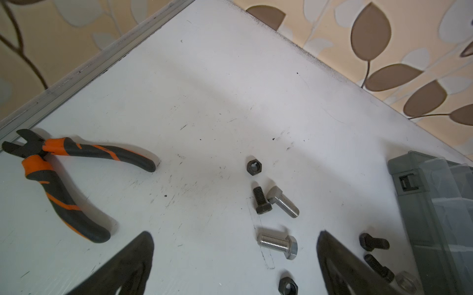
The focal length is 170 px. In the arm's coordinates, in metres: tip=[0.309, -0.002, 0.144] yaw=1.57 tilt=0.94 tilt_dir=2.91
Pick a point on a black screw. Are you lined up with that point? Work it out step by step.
Black screw: at (370, 243)
Spot straight below the gripper: (203, 236)
Gap right in the picture: about 0.253 m
Gap up in the picture: about -0.012 m
Picture right, in the arm's axes = (cos(yaw), sin(yaw)) = (cos(1.57), sin(1.57)) = (0.001, 1.000)
Picture up, in the arm's axes = (-sin(yaw), cos(yaw)) = (-1.000, 0.001)
Move = gap right * picture right + gap up * picture up = 0.253 * (0.001, 1.000) + (-0.012) * (-1.000, 0.001) = (0.012, 0.253) m
New position = tip + move = (0.309, -0.002) + (0.012, 0.253) = (0.321, 0.251) m
Distance to move = sqrt(0.012^2 + 0.253^2) = 0.253 m
Lined up (within 0.02 m)? 0.253 >= 0.02, so no
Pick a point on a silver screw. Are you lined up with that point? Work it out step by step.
Silver screw: at (275, 196)
Spot straight below the gripper: (203, 236)
Gap right in the picture: about 0.092 m
Gap up in the picture: about 0.047 m
Picture right, in the arm's axes = (cos(yaw), sin(yaw)) = (cos(1.57), sin(1.57)) = (0.001, 1.000)
Picture up, in the arm's axes = (-sin(yaw), cos(yaw)) = (-1.000, 0.001)
Move = gap right * picture right + gap up * picture up = 0.092 * (0.001, 1.000) + 0.047 * (-1.000, 0.001) = (-0.047, 0.092) m
New position = tip + move = (0.309, -0.002) + (-0.047, 0.092) = (0.262, 0.090) m
Distance to move = sqrt((-0.047)^2 + 0.092^2) = 0.103 m
Lined up (within 0.02 m)? 0.103 >= 0.02, so no
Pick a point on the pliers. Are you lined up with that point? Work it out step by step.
Pliers: at (40, 171)
Spot straight below the gripper: (203, 236)
Gap right in the picture: about -0.179 m
Gap up in the picture: about 0.062 m
Picture right, in the arm's axes = (cos(yaw), sin(yaw)) = (cos(1.57), sin(1.57)) = (0.001, 1.000)
Picture up, in the arm's axes = (-sin(yaw), cos(yaw)) = (-1.000, 0.001)
Move = gap right * picture right + gap up * picture up = -0.179 * (0.001, 1.000) + 0.062 * (-1.000, 0.001) = (-0.062, -0.179) m
New position = tip + move = (0.309, -0.002) + (-0.062, -0.179) = (0.247, -0.181) m
Distance to move = sqrt((-0.062)^2 + (-0.179)^2) = 0.189 m
Lined up (within 0.02 m)? 0.189 >= 0.02, so no
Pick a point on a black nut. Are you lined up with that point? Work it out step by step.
Black nut: at (253, 166)
Spot straight below the gripper: (203, 236)
Gap right in the picture: about 0.071 m
Gap up in the picture: about 0.092 m
Picture right, in the arm's axes = (cos(yaw), sin(yaw)) = (cos(1.57), sin(1.57)) = (0.001, 1.000)
Picture up, in the arm's axes = (-sin(yaw), cos(yaw)) = (-1.000, 0.001)
Move = gap right * picture right + gap up * picture up = 0.071 * (0.001, 1.000) + 0.092 * (-1.000, 0.001) = (-0.092, 0.071) m
New position = tip + move = (0.309, -0.002) + (-0.092, 0.071) = (0.217, 0.069) m
Distance to move = sqrt((-0.092)^2 + 0.071^2) = 0.116 m
Lined up (within 0.02 m)? 0.116 >= 0.02, so no
